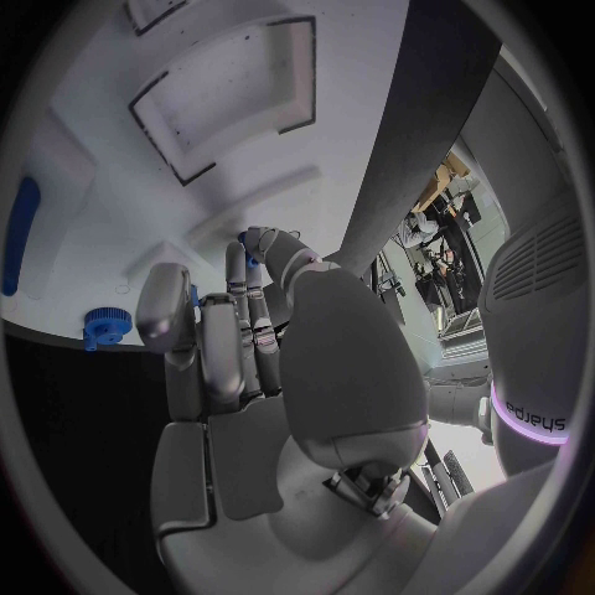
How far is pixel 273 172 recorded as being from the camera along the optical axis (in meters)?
0.10

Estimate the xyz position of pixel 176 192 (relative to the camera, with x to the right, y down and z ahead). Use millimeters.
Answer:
(-70, -50, 77)

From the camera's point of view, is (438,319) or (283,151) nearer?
(283,151)

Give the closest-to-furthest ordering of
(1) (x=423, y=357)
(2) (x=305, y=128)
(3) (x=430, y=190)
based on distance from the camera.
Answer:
(2) (x=305, y=128) < (3) (x=430, y=190) < (1) (x=423, y=357)

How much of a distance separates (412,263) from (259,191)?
3.05 m

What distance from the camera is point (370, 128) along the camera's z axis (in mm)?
90

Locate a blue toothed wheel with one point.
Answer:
(108, 327)

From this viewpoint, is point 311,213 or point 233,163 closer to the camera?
point 233,163

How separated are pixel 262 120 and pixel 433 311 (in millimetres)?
3345

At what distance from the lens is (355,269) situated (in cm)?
43.8

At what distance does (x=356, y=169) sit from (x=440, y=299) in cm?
308.4

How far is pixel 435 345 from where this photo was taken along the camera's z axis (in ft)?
7.60

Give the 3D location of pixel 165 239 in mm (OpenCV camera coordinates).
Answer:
(-95, -34, 99)

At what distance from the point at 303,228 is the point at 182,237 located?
0.364 ft

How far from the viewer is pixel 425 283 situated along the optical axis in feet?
7.39

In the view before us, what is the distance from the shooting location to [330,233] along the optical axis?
203 millimetres

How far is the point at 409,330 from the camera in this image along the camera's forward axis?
2.40m

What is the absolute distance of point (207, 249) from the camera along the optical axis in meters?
0.12
